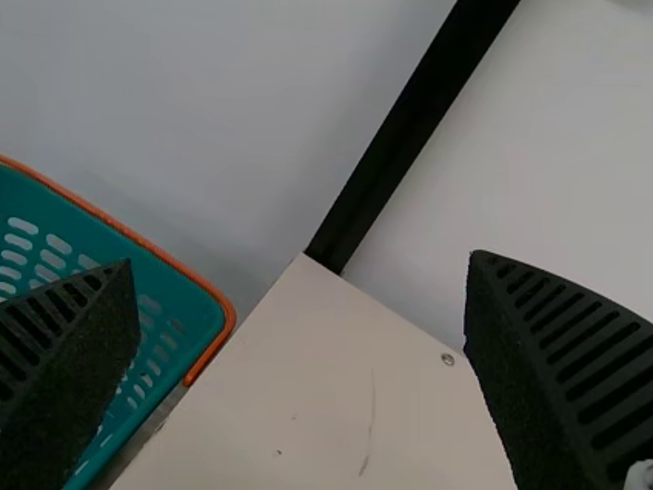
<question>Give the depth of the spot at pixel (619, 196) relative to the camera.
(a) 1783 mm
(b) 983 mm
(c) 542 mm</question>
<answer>c</answer>
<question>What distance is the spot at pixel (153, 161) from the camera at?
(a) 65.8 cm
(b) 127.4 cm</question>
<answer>a</answer>
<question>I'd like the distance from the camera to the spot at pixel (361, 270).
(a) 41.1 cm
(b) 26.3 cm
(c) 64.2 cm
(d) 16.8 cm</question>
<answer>c</answer>
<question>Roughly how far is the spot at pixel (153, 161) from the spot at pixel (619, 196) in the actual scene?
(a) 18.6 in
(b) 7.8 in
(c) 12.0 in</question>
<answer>a</answer>
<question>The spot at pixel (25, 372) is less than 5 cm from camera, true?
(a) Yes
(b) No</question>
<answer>b</answer>
